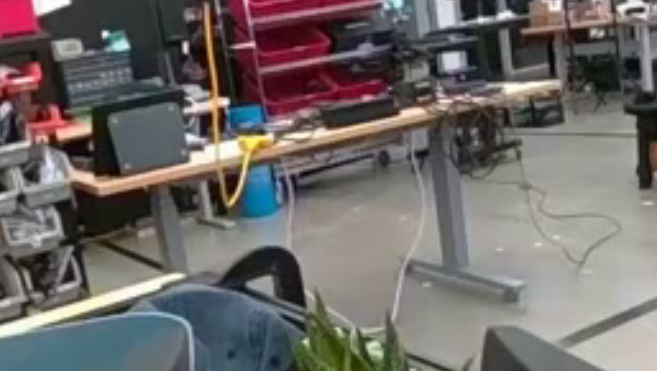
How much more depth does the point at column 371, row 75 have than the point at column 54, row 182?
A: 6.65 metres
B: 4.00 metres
B
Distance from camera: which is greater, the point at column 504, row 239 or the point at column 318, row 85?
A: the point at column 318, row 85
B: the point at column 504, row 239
A
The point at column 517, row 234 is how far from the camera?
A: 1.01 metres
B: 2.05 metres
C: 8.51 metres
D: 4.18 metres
D
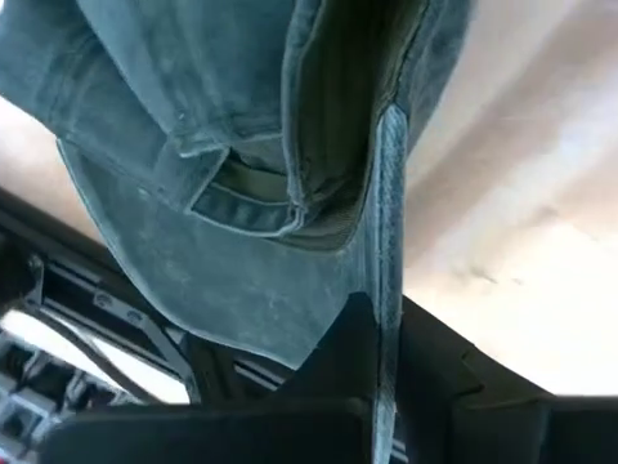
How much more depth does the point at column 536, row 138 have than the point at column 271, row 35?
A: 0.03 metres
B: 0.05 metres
B
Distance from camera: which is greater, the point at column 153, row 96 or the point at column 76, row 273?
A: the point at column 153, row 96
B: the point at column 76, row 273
B
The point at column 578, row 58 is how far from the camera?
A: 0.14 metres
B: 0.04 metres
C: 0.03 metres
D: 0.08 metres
A
